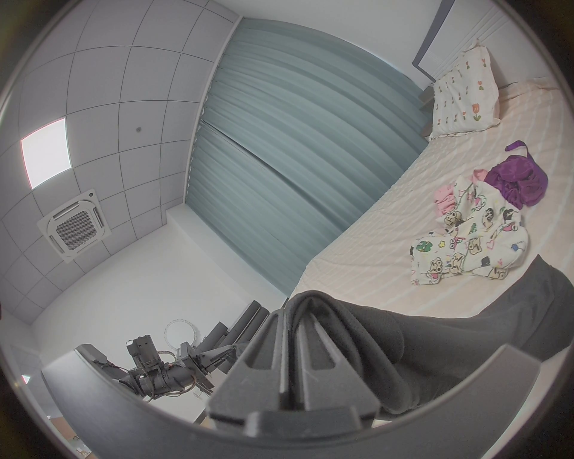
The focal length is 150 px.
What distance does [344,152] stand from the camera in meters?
1.346

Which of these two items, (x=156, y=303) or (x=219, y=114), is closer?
(x=219, y=114)

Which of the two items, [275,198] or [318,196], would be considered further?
[275,198]

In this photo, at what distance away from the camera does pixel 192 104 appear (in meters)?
1.579

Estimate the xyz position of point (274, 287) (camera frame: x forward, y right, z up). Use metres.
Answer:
(2.743, -0.215, -1.051)

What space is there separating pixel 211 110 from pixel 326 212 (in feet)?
6.945

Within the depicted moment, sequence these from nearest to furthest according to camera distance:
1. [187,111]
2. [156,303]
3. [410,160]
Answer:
[410,160], [187,111], [156,303]

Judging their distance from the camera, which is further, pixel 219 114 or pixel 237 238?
pixel 237 238

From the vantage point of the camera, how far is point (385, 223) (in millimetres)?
762

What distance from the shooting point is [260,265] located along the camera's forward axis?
8.802 ft

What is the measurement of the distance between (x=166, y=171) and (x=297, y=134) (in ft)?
7.018

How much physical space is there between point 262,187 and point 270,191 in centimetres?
13.3

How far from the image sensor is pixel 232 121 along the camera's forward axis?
1673 mm

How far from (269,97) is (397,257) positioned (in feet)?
6.149

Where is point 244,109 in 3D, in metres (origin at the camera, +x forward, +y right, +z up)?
(1.538, -0.503, 1.435)

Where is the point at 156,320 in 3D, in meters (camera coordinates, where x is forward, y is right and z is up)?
(1.723, -1.988, -1.389)

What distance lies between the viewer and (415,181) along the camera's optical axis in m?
0.708

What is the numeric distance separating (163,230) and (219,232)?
4.088 ft

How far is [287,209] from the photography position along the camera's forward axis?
1931 mm

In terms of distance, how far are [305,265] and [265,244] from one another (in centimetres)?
67.4

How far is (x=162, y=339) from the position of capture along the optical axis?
1.594 meters

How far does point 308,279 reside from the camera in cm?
129.2

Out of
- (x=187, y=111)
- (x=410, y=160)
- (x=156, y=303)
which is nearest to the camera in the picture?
(x=410, y=160)
